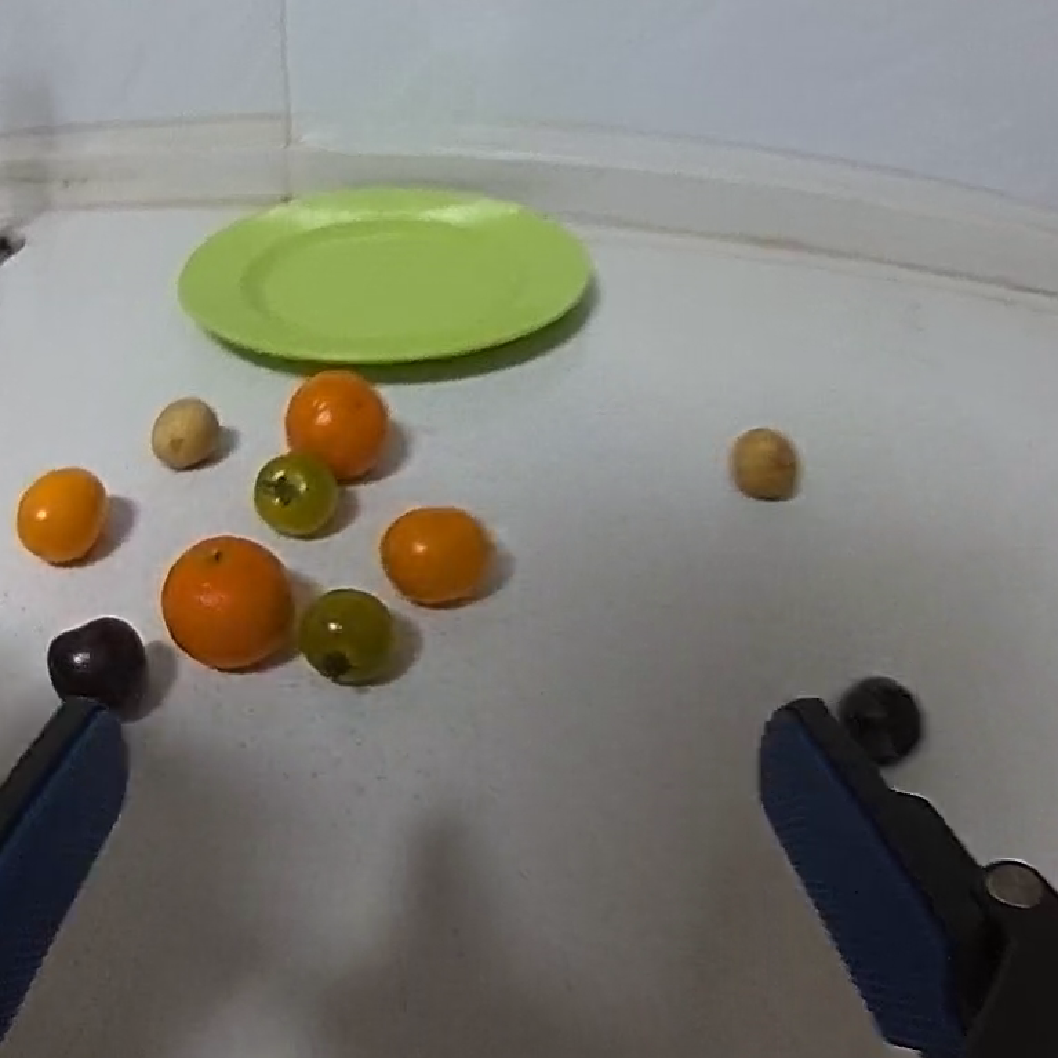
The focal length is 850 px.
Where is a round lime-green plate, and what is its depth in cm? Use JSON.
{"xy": [342, 273], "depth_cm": 46.3}
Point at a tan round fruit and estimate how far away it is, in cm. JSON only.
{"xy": [763, 461], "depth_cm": 30.4}
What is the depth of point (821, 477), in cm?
32.6
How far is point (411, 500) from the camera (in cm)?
31.6
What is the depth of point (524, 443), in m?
0.344
